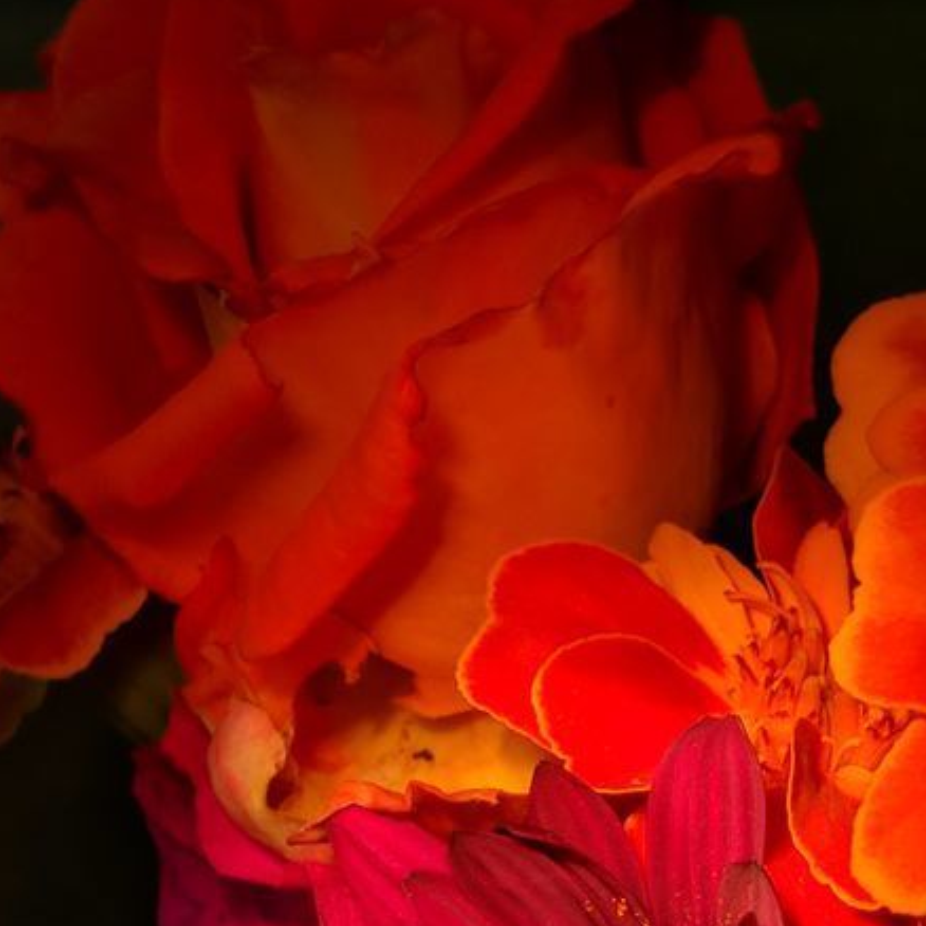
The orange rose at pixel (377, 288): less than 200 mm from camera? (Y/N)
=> N
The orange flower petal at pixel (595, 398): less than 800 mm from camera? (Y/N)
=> Y
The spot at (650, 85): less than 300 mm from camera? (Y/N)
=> N
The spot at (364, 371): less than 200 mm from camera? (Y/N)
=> N
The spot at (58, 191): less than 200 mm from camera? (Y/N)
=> N
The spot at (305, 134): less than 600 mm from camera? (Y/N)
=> Y
